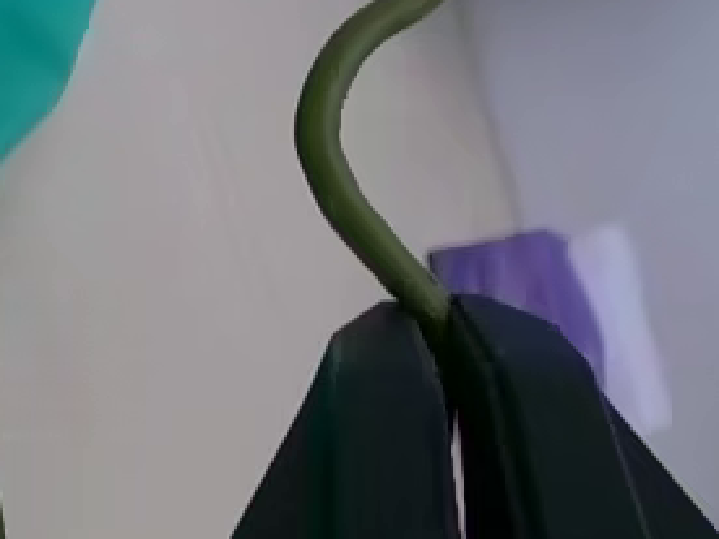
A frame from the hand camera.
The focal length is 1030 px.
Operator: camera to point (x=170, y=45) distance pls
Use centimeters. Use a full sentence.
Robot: The depth of point (x=170, y=45) is 30.5 centimeters.
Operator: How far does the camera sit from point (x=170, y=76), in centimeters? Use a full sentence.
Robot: Along the camera's viewing axis, point (x=170, y=76) is 30.2 centimeters out.
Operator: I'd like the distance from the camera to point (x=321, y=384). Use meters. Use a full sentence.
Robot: The estimated depth of point (x=321, y=384) from the camera is 0.079 meters.
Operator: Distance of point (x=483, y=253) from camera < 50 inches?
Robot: yes
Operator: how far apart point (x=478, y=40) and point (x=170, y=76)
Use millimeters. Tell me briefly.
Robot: Straight-line distance, point (x=478, y=40) to point (x=170, y=76): 417 millimeters.
